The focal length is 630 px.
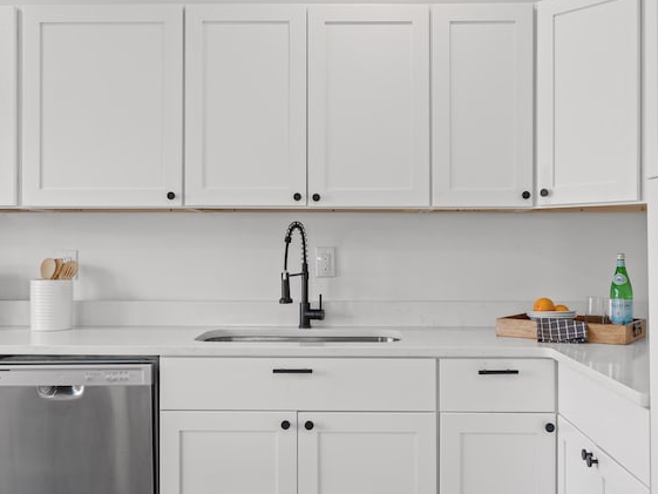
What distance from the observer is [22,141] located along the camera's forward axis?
2323 millimetres

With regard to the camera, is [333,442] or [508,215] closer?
[333,442]

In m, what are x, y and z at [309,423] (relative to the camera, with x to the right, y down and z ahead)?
(-0.06, 0.56, 2.01)

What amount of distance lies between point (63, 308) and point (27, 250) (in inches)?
16.3

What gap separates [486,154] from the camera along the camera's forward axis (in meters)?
2.26

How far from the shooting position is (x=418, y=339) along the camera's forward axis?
7.27ft

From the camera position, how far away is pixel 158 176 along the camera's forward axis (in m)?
2.31

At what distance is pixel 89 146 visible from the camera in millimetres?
2309

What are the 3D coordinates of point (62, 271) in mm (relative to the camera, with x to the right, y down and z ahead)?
(-1057, 98, 2517)

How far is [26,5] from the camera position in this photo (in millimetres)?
2485

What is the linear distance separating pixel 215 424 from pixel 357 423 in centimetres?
46

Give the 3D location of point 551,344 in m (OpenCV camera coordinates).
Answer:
(0.73, 0.32, 2.05)

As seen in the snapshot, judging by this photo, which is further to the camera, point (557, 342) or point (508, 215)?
point (508, 215)

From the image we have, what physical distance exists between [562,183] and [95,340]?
1.70 m

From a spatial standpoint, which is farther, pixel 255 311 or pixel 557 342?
pixel 255 311

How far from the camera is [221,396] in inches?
80.2

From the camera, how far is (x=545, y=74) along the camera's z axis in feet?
7.27

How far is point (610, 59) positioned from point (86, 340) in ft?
6.54

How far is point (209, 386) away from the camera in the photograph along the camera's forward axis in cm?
204

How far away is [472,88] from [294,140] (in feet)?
2.17

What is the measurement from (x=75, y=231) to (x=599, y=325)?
2.07 meters
